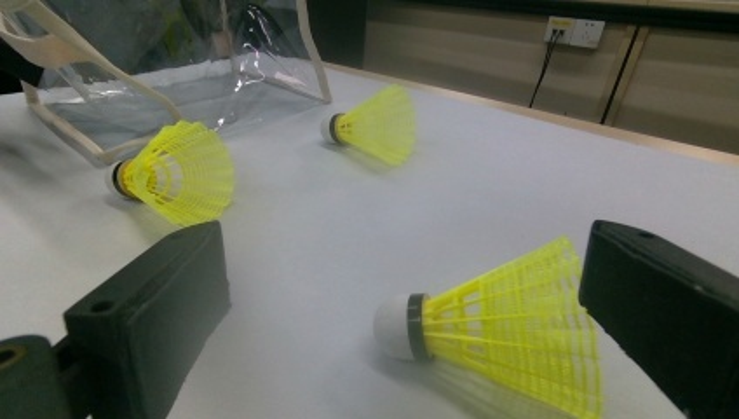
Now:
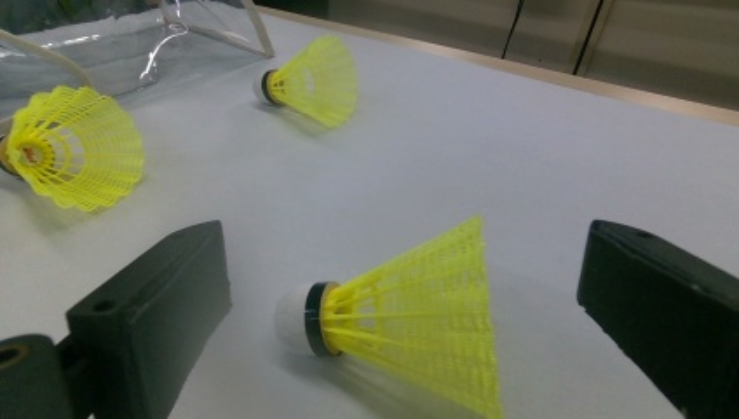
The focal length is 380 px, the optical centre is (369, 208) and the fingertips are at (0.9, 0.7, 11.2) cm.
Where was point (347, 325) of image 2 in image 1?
[446, 329]
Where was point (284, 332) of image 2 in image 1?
[388, 335]
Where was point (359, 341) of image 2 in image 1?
[456, 345]
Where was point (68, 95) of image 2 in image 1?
[183, 127]
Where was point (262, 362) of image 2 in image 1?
[357, 365]
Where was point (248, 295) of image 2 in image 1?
[339, 307]
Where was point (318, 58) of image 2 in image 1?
[382, 104]
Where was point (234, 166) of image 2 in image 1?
[310, 196]
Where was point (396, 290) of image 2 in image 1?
[494, 298]
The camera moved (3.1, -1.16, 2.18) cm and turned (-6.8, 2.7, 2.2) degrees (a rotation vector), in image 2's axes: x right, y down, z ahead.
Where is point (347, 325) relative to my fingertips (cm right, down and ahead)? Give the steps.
Match in image 1: (446, 329)
Lens distortion: small
Without the rotation = (446, 329) rotated by (6.8, -2.7, -2.2) degrees = (429, 278)
Parallax in x = 429 - 347 = 82 px
Pixels from centre = 429 - 369 = 60 px
Depth = (focal length * move right - pixels from centre * move ahead) / parallax = (380 * 3.1 - 60 * 2.18) / 82 = (1178 - 130.8) / 82 = 1047.2 / 82 = 12.8 cm
Right of the camera = (x - centre x) * depth / focal length = (347 - 369) * 12.8 / 380 = -0.7 cm
Down from the camera = (y - centre y) * depth / focal length = (325 - 208) * 12.8 / 380 = 3.9 cm
From the fingertips = (right, down, depth) - fingertips = (-0.7, 3.9, 12.8) - (0.9, 0.7, 11.2) = (-1.6, 3.2, 1.6) cm
Between the fingers? no
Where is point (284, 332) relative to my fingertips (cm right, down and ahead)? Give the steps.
Match in image 1: (388, 335)
Lens distortion: small
Without the rotation = (388, 335) rotated by (6.8, -2.7, -2.2) degrees = (374, 286)
Parallax in x = 374 - 284 = 90 px
Pixels from centre = 374 - 369 = 5 px
Depth = (focal length * move right - pixels from centre * move ahead) / parallax = (380 * 3.1 - 5 * 2.18) / 90 = (1178 - 10.9) / 90 = 1167.1 / 90 = 13.0 cm
Right of the camera = (x - centre x) * depth / focal length = (284 - 369) * 13.0 / 380 = -2.9 cm
Down from the camera = (y - centre y) * depth / focal length = (332 - 208) * 13.0 / 380 = 4.2 cm
From the fingertips = (right, down, depth) - fingertips = (-2.9, 4.2, 13.0) - (0.9, 0.7, 11.2) = (-3.8, 3.5, 1.8) cm
Between the fingers? no
